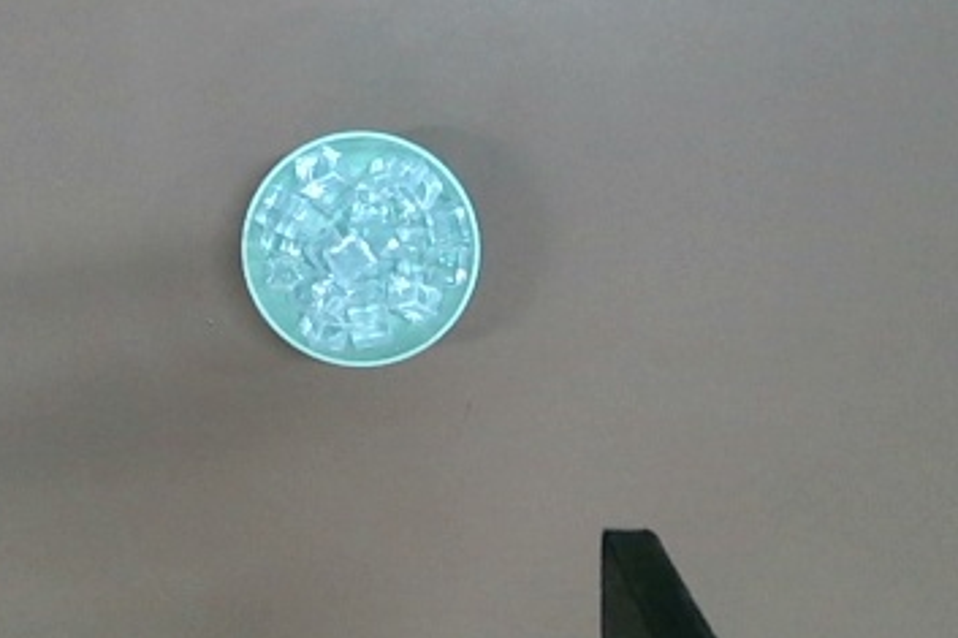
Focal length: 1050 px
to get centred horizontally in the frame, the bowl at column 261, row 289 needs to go right.
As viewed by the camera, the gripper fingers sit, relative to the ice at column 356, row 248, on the left.
